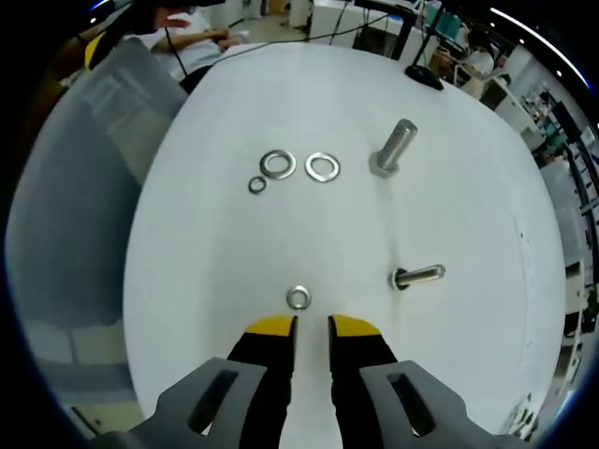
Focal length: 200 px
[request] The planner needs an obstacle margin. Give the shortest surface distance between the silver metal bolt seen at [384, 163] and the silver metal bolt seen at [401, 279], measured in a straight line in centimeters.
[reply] 9.3
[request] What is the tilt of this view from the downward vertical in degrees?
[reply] 20
